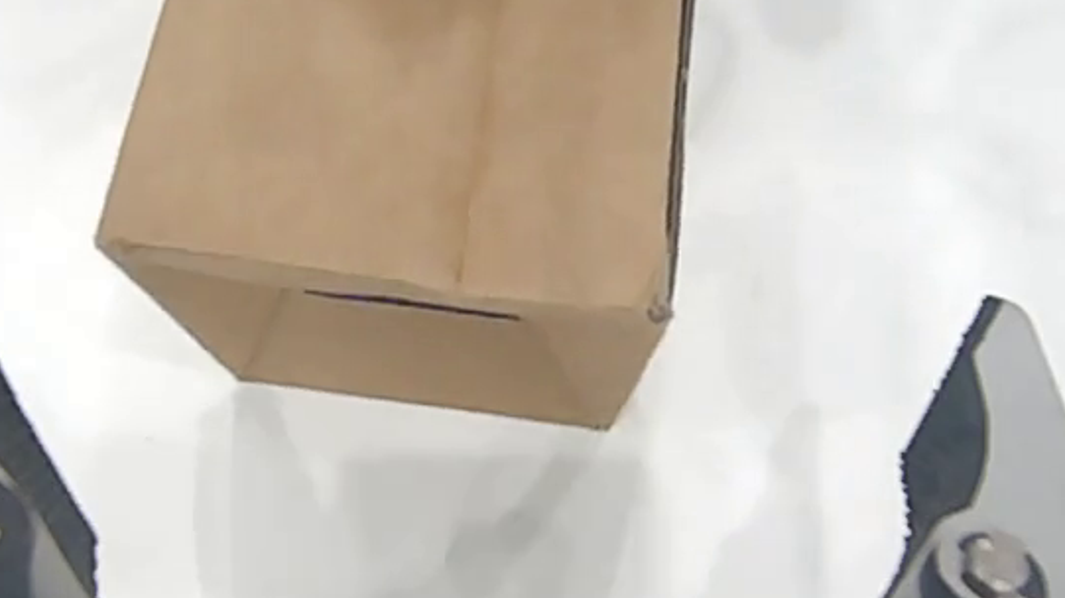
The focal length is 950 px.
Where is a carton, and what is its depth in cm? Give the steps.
Location: (408, 75)
Edge pixels: (153, 37), (684, 105)
Apparent size = √((684 − 153)² + (105 − 37)²) = 535 px
Actual size ≈ 7.9 cm
Depth = focal length × actual size / apparent size = 950 × 7.9 / 535 = 14.0 cm
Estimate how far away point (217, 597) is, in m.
0.186
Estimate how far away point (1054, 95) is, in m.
0.232
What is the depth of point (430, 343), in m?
0.165
